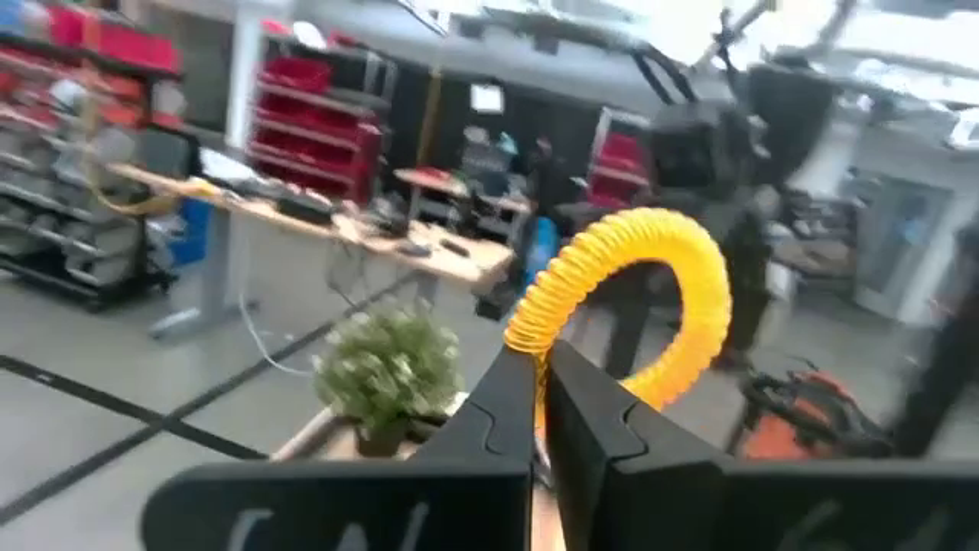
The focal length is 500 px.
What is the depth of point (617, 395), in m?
0.077
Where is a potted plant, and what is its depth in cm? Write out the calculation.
Location: (386, 372)
Endpoints: (339, 413), (437, 325)
Apparent size = √((437 - 339)² + (413 - 325)²) = 132 px
Physical size ≈ 16.9 cm
Distance = focal length × physical size / apparent size = 500 × 16.9 / 132 = 64.0 cm
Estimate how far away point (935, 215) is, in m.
4.680
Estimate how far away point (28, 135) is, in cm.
246.1
